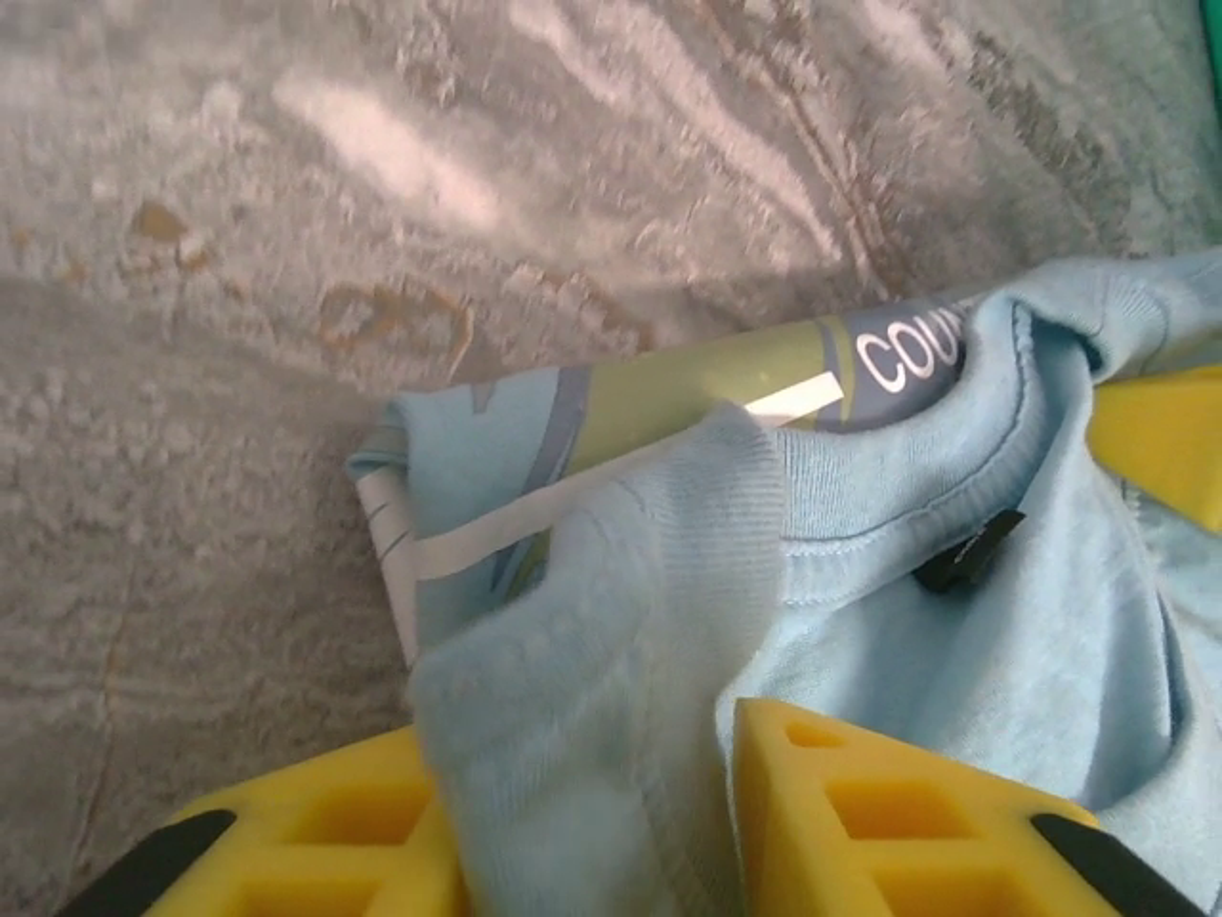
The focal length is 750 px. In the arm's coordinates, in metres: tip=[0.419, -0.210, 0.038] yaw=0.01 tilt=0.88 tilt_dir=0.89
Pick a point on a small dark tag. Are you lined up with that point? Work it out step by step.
Small dark tag: at (965, 562)
Where the gripper would land if lowered straight down: (630, 741)
Gap right in the picture ≈ 0.063 m
Gap up in the picture ≈ 0.023 m
Picture right, in the arm's axes = (cos(yaw), sin(yaw)) = (cos(0.01), sin(0.01)) = (1.000, 0.010)
Picture up, in the arm's axes = (-sin(yaw), cos(yaw)) = (-0.010, 1.000)
Move = gap right · picture right + gap up · picture up = 0.063 · (1.000, 0.010) + 0.023 · (-0.010, 1.000) = (0.063, 0.024) m
Goal = tip + move = (0.419, -0.210) + (0.063, 0.024) = (0.482, -0.186) m
Length of the move = √(0.063² + 0.024²) = 0.067 m
Lined up (within 0.02 m)? 0.067 ≥ 0.02, so no
